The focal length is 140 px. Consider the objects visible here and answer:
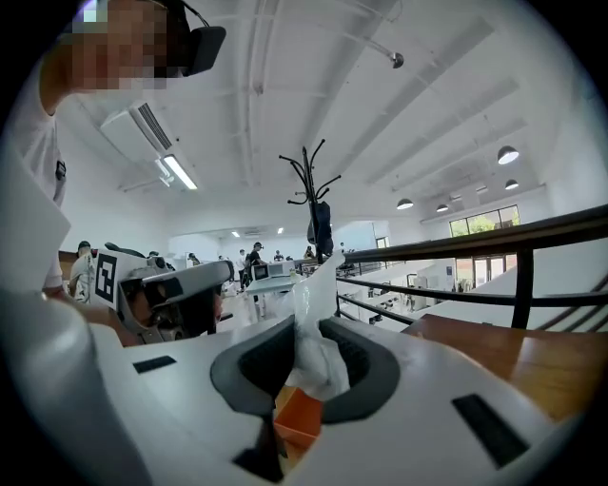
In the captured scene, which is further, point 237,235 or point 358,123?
point 237,235

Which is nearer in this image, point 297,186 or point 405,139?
point 405,139

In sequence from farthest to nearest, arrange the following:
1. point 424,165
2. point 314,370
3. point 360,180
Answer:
point 360,180 > point 424,165 > point 314,370

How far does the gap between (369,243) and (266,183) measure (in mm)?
4856

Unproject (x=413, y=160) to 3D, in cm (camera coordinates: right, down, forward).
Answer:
(331.2, -254.2, 341.9)

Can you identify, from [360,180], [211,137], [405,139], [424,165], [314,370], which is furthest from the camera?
[360,180]

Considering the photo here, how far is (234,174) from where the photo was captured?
3.70 meters

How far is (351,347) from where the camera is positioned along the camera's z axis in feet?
0.22

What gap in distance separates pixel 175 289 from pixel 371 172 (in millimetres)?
5592

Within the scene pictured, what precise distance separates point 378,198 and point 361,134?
289.5cm

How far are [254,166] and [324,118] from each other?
6.894 feet

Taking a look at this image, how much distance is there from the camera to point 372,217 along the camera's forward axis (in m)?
5.30

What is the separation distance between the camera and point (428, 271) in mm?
4435

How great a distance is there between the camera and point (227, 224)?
424.5cm

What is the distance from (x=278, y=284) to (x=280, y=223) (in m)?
3.23

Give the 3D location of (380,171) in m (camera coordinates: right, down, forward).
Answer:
(2.633, -2.494, 4.386)

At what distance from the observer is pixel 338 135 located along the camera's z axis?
9.972ft

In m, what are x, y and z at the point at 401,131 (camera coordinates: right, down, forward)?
(2.417, -2.811, 2.688)

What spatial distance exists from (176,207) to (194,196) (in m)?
0.72

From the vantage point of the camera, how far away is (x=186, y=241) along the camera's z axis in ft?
13.48

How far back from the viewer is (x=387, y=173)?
4254 mm

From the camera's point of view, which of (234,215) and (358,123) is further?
(234,215)

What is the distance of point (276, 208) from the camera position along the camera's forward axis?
4.61 meters
